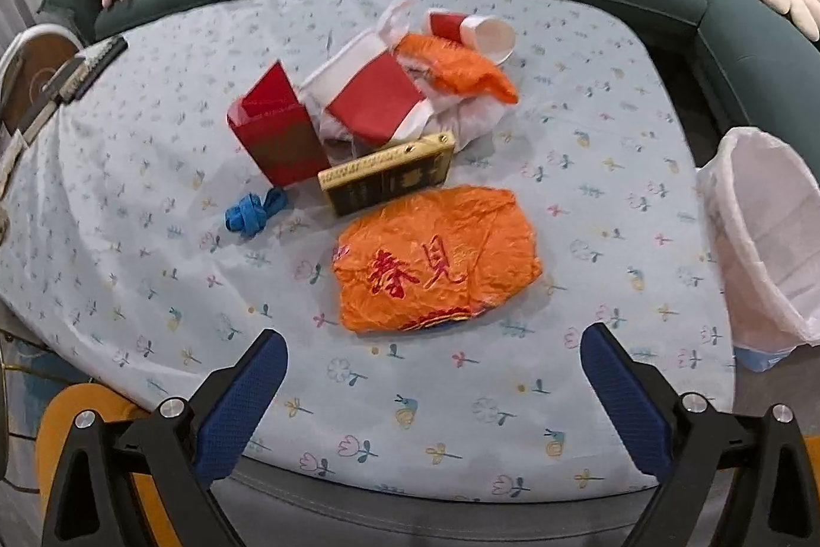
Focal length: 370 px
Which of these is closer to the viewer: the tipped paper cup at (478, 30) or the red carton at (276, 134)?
red carton

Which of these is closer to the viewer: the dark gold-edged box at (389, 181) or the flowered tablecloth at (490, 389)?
flowered tablecloth

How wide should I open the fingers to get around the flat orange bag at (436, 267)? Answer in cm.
9.1

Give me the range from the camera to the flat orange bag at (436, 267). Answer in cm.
23.0

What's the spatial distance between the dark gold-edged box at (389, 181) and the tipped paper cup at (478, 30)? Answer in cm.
17.8

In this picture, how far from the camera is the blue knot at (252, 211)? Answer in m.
0.249

